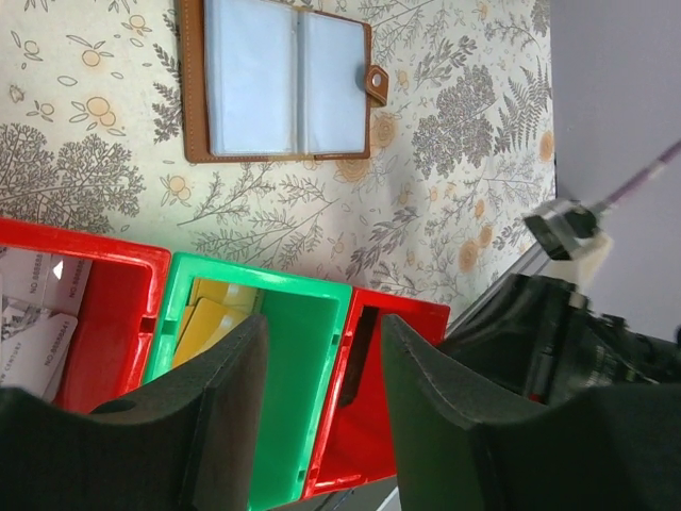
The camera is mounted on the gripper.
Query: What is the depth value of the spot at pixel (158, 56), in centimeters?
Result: 26.0 centimeters
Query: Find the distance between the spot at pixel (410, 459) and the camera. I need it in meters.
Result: 0.093 meters
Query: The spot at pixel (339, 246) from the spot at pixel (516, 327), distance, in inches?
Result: 6.0 inches
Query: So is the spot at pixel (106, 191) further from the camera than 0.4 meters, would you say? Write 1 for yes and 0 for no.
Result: 0
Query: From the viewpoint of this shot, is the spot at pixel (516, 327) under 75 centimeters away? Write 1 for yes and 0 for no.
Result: 1
